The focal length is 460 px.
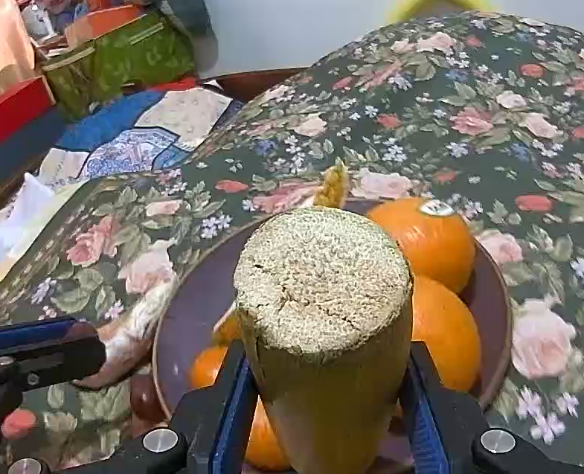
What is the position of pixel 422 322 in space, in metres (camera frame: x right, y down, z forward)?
(0.049, 0.032, 0.168)

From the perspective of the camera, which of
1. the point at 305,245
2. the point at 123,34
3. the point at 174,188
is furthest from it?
the point at 123,34

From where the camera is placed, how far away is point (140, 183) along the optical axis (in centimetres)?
42.5

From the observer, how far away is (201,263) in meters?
0.298

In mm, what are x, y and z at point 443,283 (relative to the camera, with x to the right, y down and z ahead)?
(72, 22, 212)

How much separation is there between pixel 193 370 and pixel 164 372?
3.2 cm

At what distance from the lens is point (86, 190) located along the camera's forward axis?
49.5 centimetres

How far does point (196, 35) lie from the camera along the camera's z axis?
1.637 m

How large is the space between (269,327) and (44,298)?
0.978ft

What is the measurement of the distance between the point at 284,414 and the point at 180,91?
1093 millimetres

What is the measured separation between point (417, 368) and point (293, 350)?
0.121ft

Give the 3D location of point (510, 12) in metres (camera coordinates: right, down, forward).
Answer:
(0.656, -0.693, 1.172)

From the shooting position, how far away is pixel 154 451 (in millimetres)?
74

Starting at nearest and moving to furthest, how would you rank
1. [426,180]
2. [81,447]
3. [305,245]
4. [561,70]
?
[305,245]
[81,447]
[426,180]
[561,70]

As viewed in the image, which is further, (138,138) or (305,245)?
(138,138)

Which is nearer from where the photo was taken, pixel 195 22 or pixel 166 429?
pixel 166 429

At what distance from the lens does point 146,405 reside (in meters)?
0.223

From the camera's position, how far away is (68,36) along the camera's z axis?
4.651ft

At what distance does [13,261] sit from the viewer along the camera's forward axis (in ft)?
1.434

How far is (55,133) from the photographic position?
1093 mm

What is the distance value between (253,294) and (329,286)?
0.050 feet

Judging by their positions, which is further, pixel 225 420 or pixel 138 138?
pixel 138 138

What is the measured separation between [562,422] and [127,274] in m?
0.294
